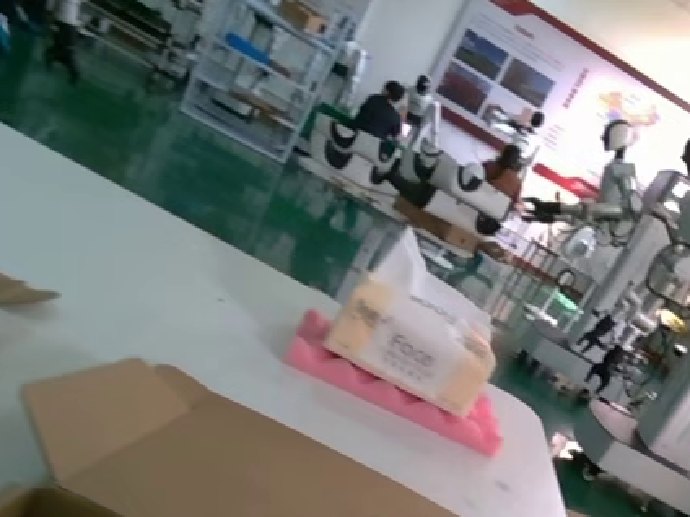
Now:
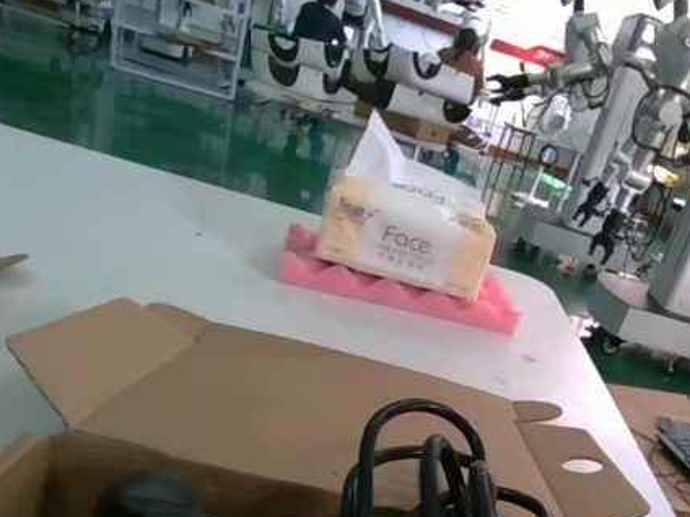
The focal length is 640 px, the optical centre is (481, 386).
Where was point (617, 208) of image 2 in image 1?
[620, 344]
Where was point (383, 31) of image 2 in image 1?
[437, 135]
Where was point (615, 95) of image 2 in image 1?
[638, 238]
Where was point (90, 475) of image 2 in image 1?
out of view
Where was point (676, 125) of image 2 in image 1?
[688, 280]
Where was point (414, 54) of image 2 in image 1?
[460, 168]
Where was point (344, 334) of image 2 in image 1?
[332, 427]
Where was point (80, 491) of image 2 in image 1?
out of view
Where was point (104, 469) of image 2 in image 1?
out of view
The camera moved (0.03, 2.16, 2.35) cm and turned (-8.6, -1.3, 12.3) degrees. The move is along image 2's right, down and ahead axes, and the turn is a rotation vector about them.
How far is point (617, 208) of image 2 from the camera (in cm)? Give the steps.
Same point in image 1: (620, 344)
Lens distortion: small
Without the rotation = (620, 344) rotated by (8.6, 1.3, -12.3) degrees = (616, 215)
Shift in y = 215 - 208 = 7 px, too small to triangulate
Estimated depth ≈ 242.7 cm
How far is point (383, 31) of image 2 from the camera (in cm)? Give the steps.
Same point in image 1: (437, 135)
Lens distortion: small
Without the rotation = (437, 135) rotated by (8.6, 1.3, -12.3) degrees = (382, 33)
Shift in y = 33 - 31 = 2 px, too small to triangulate
Estimated depth ≈ 699.7 cm
